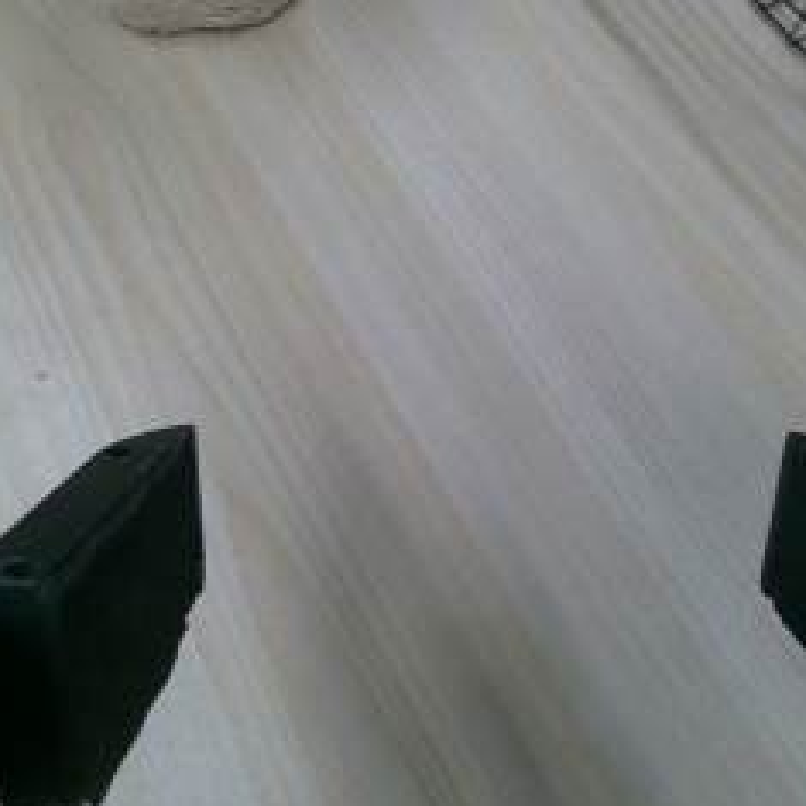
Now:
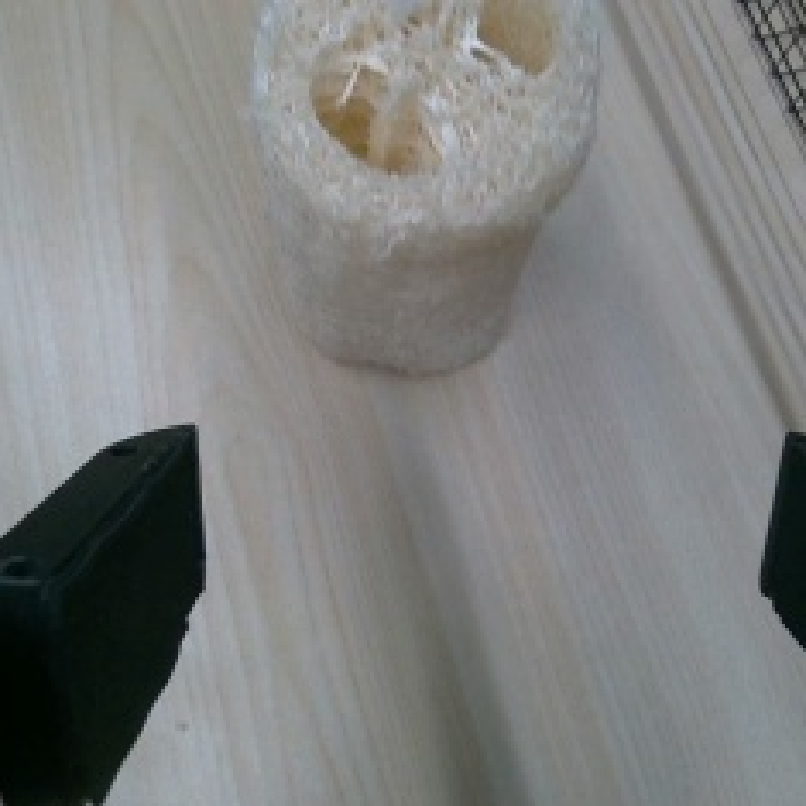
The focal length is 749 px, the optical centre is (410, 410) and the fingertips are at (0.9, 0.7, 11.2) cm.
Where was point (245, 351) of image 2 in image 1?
[54, 43]
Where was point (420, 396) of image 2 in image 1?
[238, 55]
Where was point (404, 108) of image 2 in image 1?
out of view
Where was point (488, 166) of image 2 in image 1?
out of view
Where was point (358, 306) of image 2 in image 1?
out of view
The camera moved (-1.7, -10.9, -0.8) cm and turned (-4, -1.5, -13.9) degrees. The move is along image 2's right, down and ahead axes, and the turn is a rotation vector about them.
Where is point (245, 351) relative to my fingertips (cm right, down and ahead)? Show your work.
Match in image 1: (54, 43)
Lens distortion: small
With the camera's turn undone = (54, 43) rotated by (4, 1.5, 13.9) degrees = (171, -96)
Shift in y = -96 - 351 = -447 px
Pixels from centre = -96 - 410 = -506 px
Depth = (focal length * move down - pixels from centre * move ahead) / shift = (749 * (-10.9) - (-506) * (-0.8)) / (-447) = (-8164.1 - 404.8) / (-447) = -8568.9 / (-447) = 19.2 cm
Right of the camera = (x - centre x) * depth / focal length = (245 - 410) * 19.2 / 749 = -4.2 cm
Down from the camera = (y - centre y) * depth / focal length = (351 - 410) * 19.2 / 749 = -1.5 cm
Offset = (right, down, depth) - fingertips = (-4.2, -1.5, 19.2) - (0.9, 0.7, 11.2) = (-5.1, -2.2, 8.0) cm
Between the fingers? no
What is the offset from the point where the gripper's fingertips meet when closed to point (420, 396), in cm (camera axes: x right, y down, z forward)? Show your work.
Match in image 1: (238, 55)
Lens distortion: small
With the camera's turn undone = (238, 55) rotated by (4, 1.5, 13.9) degrees = (352, -39)
Shift in y = -39 - 396 = -435 px
Pixels from centre = -39 - 410 = -449 px
Depth = (focal length * move down - pixels from centre * move ahead) / shift = (749 * (-10.9) - (-449) * (-0.8)) / (-435) = (-8164.1 - 359.2) / (-435) = -8523.3 / (-435) = 19.6 cm
Right of the camera = (x - centre x) * depth / focal length = (420 - 410) * 19.6 / 749 = 0.3 cm
Down from the camera = (y - centre y) * depth / focal length = (396 - 410) * 19.6 / 749 = -0.4 cm
Offset = (right, down, depth) - fingertips = (0.3, -0.4, 19.6) - (0.9, 0.7, 11.2) = (-0.6, -1.1, 8.4) cm
Between the fingers? no
